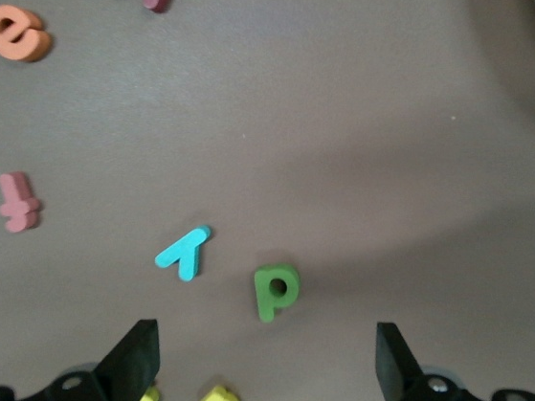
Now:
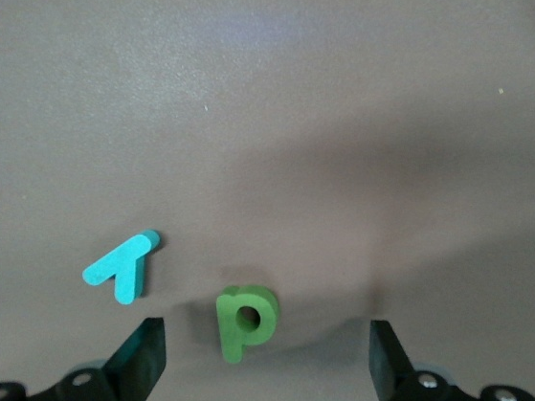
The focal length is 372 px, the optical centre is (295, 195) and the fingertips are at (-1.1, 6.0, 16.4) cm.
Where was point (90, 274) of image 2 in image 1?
[160, 259]
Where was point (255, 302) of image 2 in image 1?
[282, 275]
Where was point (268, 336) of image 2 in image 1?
[293, 300]
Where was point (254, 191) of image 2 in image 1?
[279, 194]
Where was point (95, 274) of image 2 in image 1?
[164, 259]
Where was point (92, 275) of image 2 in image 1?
[162, 260]
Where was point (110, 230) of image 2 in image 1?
[174, 226]
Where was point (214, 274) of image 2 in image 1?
[252, 255]
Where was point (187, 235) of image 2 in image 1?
[231, 228]
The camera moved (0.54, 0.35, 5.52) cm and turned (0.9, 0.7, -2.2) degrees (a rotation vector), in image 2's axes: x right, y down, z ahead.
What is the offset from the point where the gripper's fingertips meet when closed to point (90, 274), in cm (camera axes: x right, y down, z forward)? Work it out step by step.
In image 1: (160, 259)
Lens distortion: small
Corrected for the turn = (160, 259) rotated by (-0.9, -0.7, 2.2) degrees = (152, 260)
Disparity in x = 152 − 90 = 62 px
Pixels from centre = 152 − 295 = -143 px
Depth = (focal length × move right − pixels from centre × move ahead) / disparity = (372 × 0.54 − (-143) × 5.52) / 62 = (200.88 − (-789.36)) / 62 = 990.24 / 62 = 16.0 cm
Right of the camera = (x − centre x) × depth / focal length = (90 − 295) × 16.0 / 372 = -8.8 cm
Down from the camera = (y − centre y) × depth / focal length = (274 − 195) × 16.0 / 372 = 3.4 cm
From the fingertips = (right, down, depth) − fingertips = (-8.8, 3.4, 16.0) − (-1.1, 6.0, 16.4) = (-7.7, -2.6, -0.4) cm
Between the fingers? no
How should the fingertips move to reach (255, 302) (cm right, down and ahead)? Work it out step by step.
In image 1: (282, 275)
Lens distortion: small, but the point shifts too little to triangulate reliably
Depth by eye ≈ 15.1 cm
Right of the camera = (x − centre x) × depth / focal length = (255 − 295) × 15.1 / 372 = -1.6 cm
Down from the camera = (y − centre y) × depth / focal length = (302 − 195) × 15.1 / 372 = 4.3 cm
From the fingertips = (right, down, depth) − fingertips = (-1.6, 4.3, 15.1) − (-1.1, 6.0, 16.4) = (-0.5, -1.7, -1.3) cm
Between the fingers? maybe
